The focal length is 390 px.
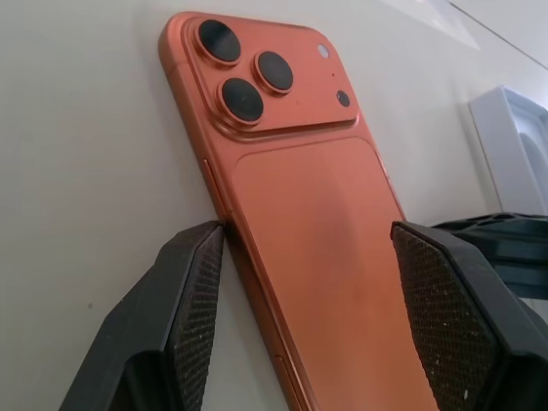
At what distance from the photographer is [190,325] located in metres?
0.069

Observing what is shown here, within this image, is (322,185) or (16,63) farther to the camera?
(322,185)

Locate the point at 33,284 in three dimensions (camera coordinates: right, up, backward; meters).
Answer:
(-0.049, -0.016, -0.078)

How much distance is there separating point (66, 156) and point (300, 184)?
63 mm

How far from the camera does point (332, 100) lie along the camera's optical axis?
138mm

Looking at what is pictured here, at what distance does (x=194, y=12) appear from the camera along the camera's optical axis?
4.51 inches

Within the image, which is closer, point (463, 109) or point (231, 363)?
point (231, 363)

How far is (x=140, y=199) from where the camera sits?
0.095 metres

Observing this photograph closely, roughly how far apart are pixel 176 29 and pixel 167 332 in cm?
8.5

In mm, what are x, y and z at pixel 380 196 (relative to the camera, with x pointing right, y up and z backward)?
(39, 3, -142)

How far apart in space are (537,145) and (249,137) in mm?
283

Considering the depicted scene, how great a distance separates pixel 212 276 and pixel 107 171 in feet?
0.118

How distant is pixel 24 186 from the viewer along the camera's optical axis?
0.272 feet

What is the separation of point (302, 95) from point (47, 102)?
75mm

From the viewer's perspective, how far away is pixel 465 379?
0.065 m

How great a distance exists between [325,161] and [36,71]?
8.5 cm

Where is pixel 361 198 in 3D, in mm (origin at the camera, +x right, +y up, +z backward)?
(31, 2, -134)

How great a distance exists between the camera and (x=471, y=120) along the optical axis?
0.826 feet

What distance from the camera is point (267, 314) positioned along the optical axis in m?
0.098

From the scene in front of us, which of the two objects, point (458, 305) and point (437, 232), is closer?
point (458, 305)

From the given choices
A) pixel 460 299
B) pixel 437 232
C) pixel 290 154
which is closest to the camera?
pixel 460 299

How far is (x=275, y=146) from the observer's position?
0.380 ft

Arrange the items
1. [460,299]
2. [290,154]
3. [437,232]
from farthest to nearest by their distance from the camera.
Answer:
[290,154], [437,232], [460,299]
